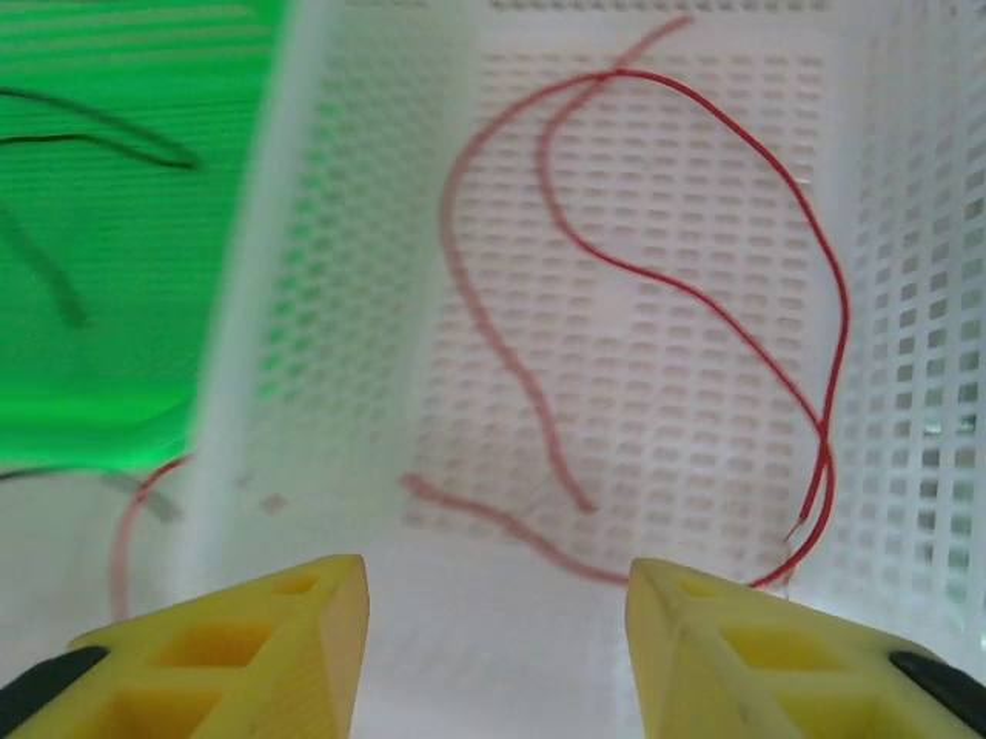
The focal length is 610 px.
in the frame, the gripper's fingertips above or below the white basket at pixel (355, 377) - Below
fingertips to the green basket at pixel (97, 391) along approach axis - 9 in
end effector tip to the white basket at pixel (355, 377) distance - 7 in
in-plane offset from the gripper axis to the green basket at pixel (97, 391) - Left by 9 in / down by 4 in
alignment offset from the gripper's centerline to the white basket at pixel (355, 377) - Left by 2 in / down by 2 in
